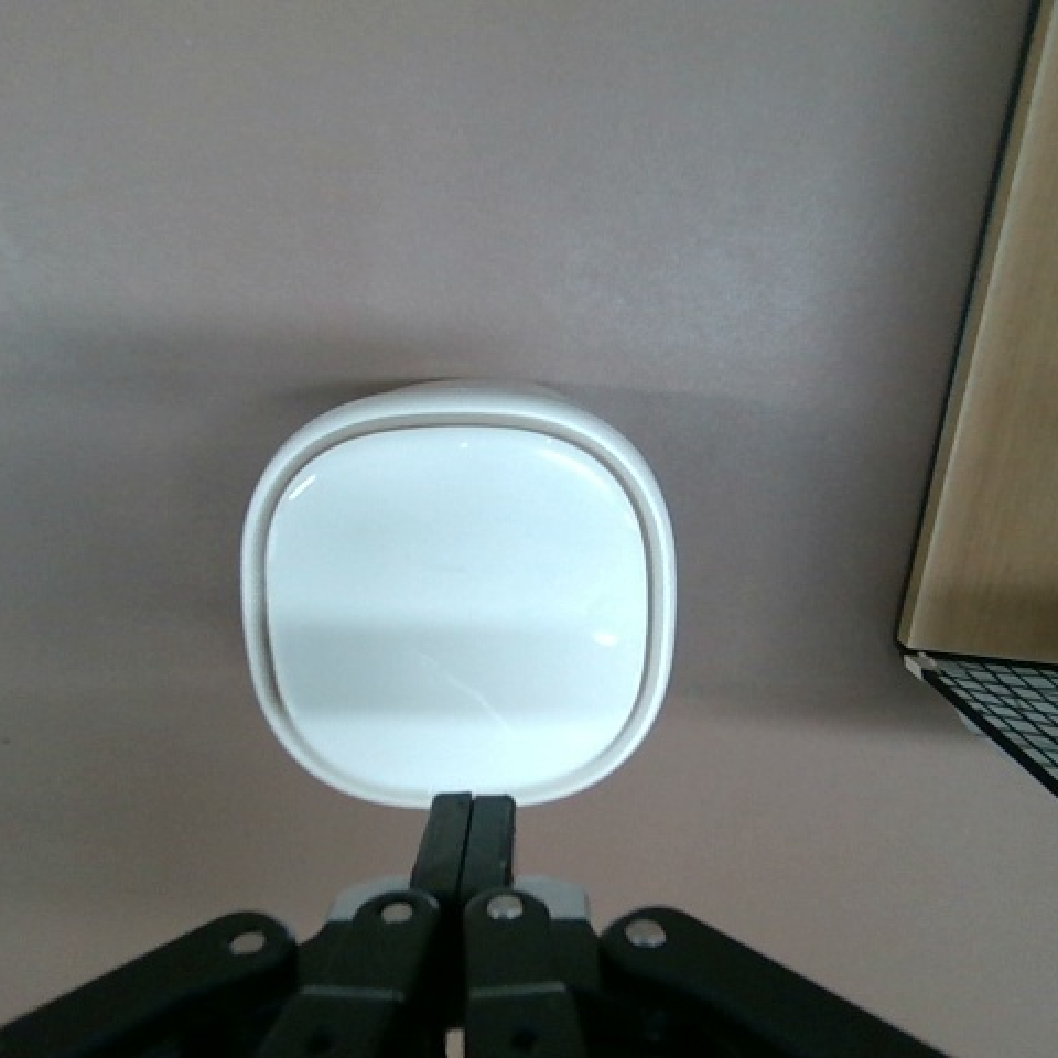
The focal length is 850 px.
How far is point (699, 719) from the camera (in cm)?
41.3
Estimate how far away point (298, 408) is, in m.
0.378
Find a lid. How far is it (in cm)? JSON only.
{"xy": [459, 567], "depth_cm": 25.2}
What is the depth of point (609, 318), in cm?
37.0
